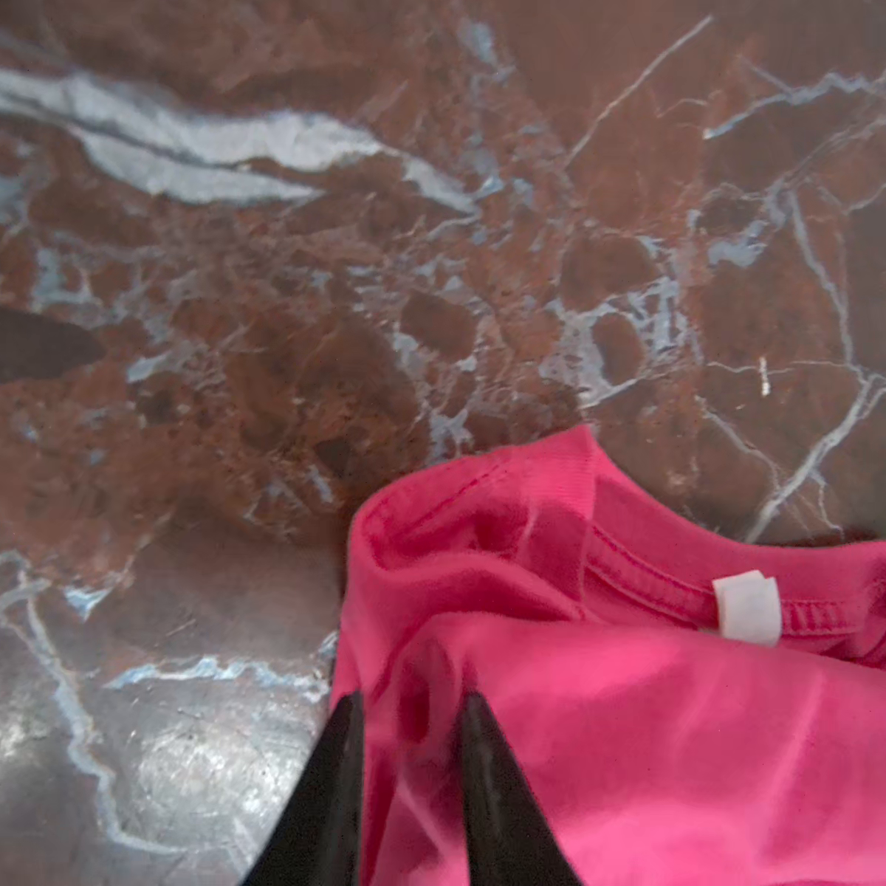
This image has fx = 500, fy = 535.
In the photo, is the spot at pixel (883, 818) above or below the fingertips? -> below
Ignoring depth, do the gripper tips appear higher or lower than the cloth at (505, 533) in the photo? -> lower
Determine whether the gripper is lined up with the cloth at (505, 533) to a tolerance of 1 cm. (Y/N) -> N
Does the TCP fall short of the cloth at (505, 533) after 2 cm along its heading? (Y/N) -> Y
